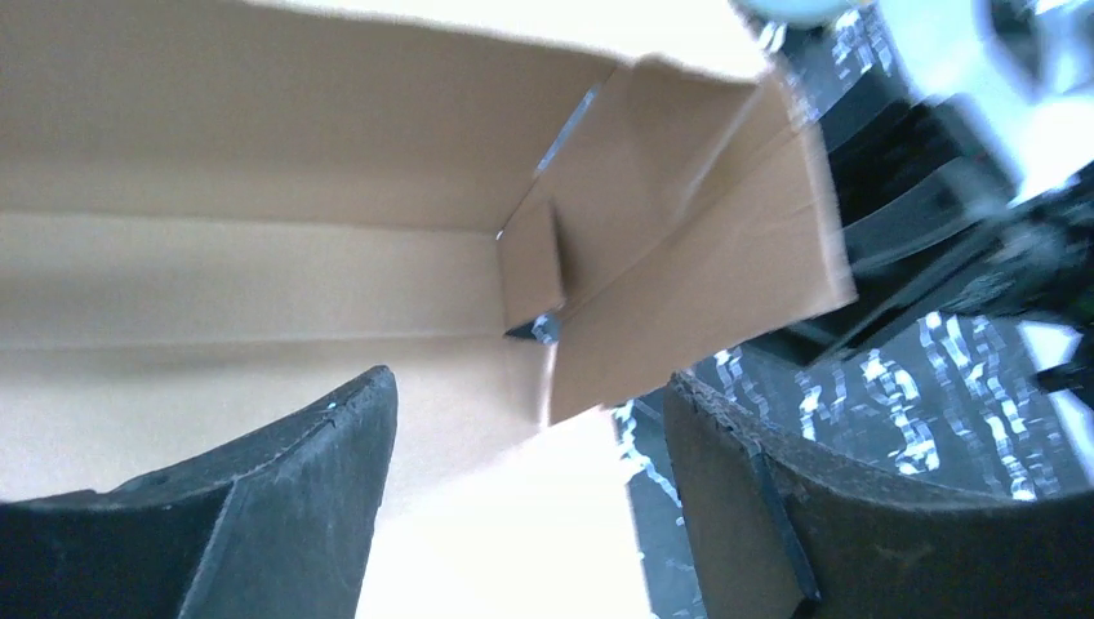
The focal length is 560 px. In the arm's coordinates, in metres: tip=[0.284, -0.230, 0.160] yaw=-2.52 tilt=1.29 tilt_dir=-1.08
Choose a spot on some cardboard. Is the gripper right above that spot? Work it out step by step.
Cardboard: pixel (290, 219)
Spot straight below the gripper: (405, 451)
Offset right in the image: about -0.069 m
Offset up in the image: about 0.108 m
Image right, in the arm's axes = (cos(yaw), sin(yaw)) = (cos(-2.52), sin(-2.52)) = (-0.813, -0.582)
Image up, in the arm's axes = (-sin(yaw), cos(yaw)) = (0.582, -0.813)
Move = offset right * image right + offset up * image up = -0.069 * (-0.813, -0.582) + 0.108 * (0.582, -0.813) = (0.119, -0.048) m
New position = tip + move = (0.284, -0.230) + (0.119, -0.048) = (0.403, -0.278) m
Distance to move = sqrt(0.119^2 + (-0.048)^2) = 0.128 m
Lined up (within 0.02 m)? 0.128 >= 0.02, so no
